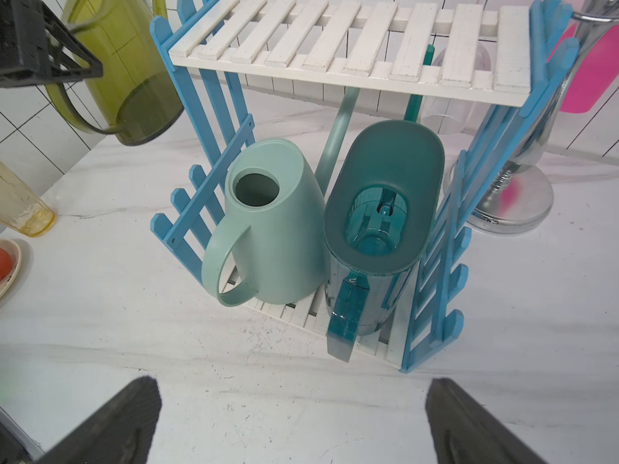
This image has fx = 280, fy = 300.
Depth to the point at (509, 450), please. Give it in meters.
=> 0.067 meters
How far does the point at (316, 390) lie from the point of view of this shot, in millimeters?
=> 349 millimeters
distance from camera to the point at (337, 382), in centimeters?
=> 35.2 centimeters
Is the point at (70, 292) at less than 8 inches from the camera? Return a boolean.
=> false
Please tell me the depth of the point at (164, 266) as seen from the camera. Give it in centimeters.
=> 45.5 centimeters
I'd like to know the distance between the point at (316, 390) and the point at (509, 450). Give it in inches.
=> 12.4 inches
